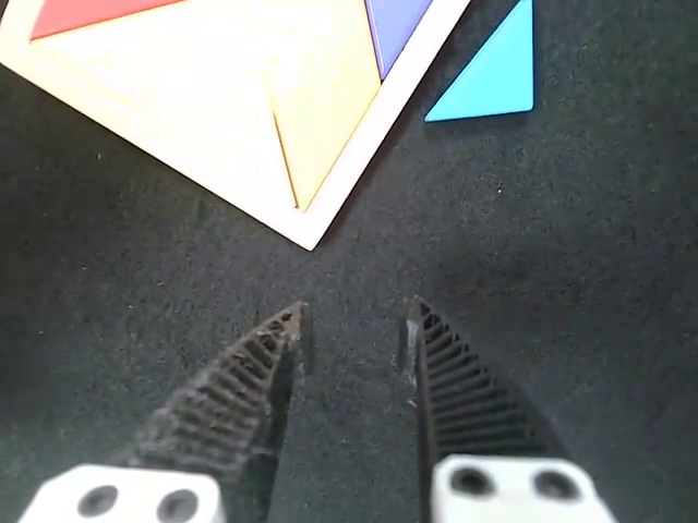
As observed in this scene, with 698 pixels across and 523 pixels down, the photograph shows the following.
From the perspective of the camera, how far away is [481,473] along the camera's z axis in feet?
0.255

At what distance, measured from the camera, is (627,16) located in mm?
162

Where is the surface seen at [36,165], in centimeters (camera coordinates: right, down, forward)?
(-10.7, -3.1, 17.3)

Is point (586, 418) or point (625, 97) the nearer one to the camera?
point (625, 97)

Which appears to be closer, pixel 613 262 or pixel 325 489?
pixel 613 262

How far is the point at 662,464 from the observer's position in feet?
0.669

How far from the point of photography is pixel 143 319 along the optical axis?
187 mm

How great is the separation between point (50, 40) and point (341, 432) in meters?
0.174

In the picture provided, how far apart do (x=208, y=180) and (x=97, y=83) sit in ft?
0.154

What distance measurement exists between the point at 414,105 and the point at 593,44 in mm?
61

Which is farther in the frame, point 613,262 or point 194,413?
point 613,262

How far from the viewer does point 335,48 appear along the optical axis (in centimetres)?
16.3

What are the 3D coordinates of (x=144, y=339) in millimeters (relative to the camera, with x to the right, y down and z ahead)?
(-75, 33, 189)

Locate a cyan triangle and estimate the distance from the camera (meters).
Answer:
(493,74), 0.159 meters

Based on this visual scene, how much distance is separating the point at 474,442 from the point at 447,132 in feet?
0.373

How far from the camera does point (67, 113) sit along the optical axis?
0.169 m

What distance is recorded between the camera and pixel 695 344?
19.1cm

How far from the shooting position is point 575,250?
0.594 feet
